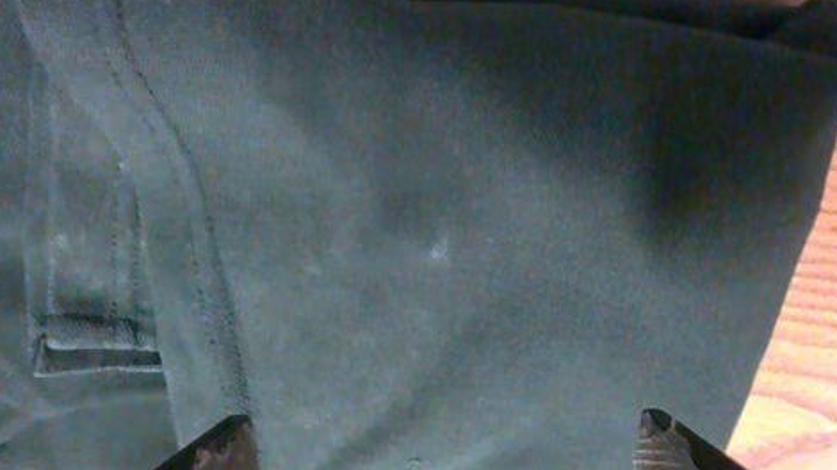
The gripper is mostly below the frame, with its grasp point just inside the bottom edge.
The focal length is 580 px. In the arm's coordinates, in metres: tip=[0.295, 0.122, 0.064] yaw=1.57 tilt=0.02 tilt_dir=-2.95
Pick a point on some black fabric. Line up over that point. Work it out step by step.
Black fabric: at (421, 221)
Going straight down, the gripper lands at: (444, 264)
Gap right in the picture ≈ -0.006 m
Gap up in the picture ≈ 0.017 m
Picture right, in the arm's axes = (cos(yaw), sin(yaw)) = (cos(1.57), sin(1.57)) = (0.001, 1.000)
Picture up, in the arm's axes = (-sin(yaw), cos(yaw)) = (-1.000, 0.001)
Move = gap right · picture right + gap up · picture up = -0.006 · (0.001, 1.000) + 0.017 · (-1.000, 0.001) = (-0.017, -0.006) m
Goal = tip + move = (0.295, 0.122) + (-0.017, -0.006) = (0.278, 0.116) m
Length of the move = √((-0.017)² + (-0.006)²) = 0.018 m
Lined up before moving (within 0.02 m)? 0.018 < 0.02, so yes
